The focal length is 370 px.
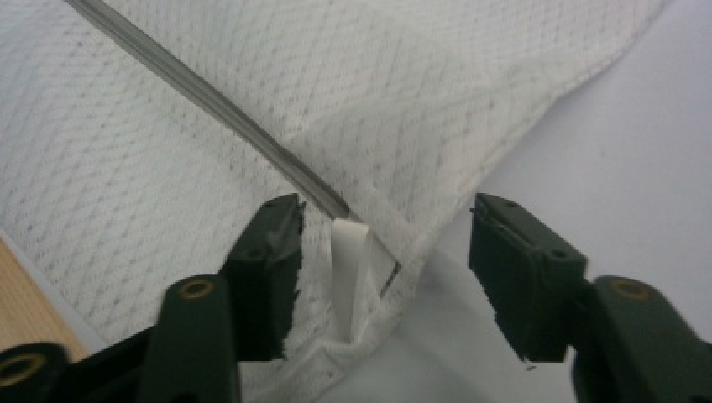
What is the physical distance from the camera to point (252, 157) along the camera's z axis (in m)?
0.143

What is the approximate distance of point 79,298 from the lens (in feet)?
0.382

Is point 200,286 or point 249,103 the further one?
point 249,103

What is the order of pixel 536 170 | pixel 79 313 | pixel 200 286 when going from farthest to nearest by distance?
pixel 536 170 → pixel 79 313 → pixel 200 286

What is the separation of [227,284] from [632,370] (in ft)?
0.211

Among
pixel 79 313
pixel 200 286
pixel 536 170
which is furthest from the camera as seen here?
pixel 536 170

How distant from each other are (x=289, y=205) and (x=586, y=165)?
0.124 meters

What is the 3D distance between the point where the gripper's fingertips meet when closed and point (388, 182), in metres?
0.015

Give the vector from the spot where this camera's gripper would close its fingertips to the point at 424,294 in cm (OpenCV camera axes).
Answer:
(1.5, 2.6, 1.5)

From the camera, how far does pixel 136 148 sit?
0.154 meters

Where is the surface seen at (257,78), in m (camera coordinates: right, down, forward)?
(-0.041, -0.052, 0.155)

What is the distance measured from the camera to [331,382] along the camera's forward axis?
3.97 inches

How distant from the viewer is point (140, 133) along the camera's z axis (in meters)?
0.158

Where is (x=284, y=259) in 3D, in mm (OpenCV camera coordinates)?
(-15, 12, 77)

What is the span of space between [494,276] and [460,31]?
136 millimetres

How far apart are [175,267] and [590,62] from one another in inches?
7.40

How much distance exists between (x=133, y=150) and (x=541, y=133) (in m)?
0.172

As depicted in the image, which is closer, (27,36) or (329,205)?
(329,205)

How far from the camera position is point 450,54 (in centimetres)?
16.2

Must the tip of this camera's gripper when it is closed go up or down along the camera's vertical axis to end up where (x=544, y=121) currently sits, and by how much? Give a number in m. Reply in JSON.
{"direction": "up", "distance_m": 0.040}

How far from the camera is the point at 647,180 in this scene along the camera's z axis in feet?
0.473

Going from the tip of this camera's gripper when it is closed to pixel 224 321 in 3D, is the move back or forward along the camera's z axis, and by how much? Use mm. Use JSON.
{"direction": "back", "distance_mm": 54}

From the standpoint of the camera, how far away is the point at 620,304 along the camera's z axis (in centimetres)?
6.0

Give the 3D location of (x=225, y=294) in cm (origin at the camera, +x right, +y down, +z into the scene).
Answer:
(-2.3, 1.6, 6.4)

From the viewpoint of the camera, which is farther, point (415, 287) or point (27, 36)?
point (27, 36)

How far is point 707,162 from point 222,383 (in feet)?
0.630

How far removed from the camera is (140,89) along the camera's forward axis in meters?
0.166
